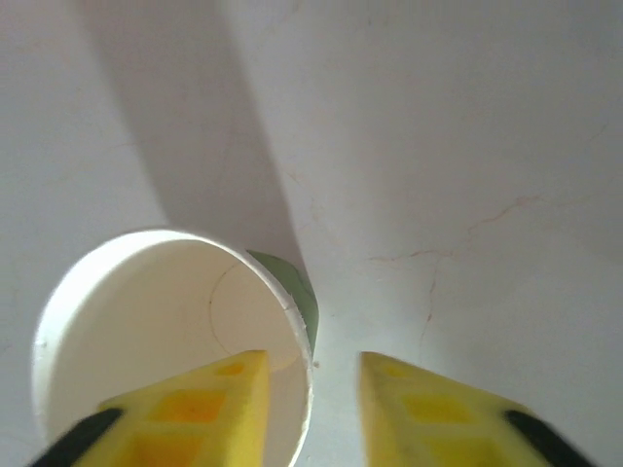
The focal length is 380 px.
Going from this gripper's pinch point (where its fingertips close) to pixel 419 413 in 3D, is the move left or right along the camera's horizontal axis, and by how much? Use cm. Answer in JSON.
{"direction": "right", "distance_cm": 1.9}

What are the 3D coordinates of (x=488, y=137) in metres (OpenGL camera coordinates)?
(0.093, 0.050, -0.199)

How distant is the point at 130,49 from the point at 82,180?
3.40 inches

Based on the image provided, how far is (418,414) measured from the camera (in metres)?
0.072

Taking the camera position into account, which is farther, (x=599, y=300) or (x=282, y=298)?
(x=599, y=300)

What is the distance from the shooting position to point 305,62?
0.215 meters

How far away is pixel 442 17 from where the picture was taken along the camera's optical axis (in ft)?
0.668

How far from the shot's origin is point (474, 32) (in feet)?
0.659

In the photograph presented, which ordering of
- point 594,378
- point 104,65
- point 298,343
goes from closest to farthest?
point 298,343 → point 594,378 → point 104,65

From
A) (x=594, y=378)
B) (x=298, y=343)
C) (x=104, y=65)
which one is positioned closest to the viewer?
(x=298, y=343)

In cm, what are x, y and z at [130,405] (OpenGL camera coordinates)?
(-3.1, -3.0, -6.6)

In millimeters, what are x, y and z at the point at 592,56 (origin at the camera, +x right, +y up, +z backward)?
(143, 89, -192)

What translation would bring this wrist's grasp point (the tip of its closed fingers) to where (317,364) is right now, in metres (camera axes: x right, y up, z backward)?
(0.003, -0.039, -0.118)

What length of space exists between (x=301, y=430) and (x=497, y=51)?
0.204 metres

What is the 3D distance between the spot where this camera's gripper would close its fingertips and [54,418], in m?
0.087

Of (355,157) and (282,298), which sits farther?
(355,157)

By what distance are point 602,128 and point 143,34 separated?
10.28 inches

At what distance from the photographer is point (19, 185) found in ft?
0.798

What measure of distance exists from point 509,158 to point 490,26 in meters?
0.071

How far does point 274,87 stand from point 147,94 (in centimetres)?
7.9

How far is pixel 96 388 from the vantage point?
13.1 centimetres

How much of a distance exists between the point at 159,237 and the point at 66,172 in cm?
16.8

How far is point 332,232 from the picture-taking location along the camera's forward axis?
0.211 meters

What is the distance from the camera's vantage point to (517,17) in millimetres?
198

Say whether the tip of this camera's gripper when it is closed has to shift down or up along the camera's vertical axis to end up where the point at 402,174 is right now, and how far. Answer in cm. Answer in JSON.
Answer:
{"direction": "up", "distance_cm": 6.5}

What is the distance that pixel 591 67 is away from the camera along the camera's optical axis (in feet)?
0.629

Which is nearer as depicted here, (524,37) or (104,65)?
(524,37)
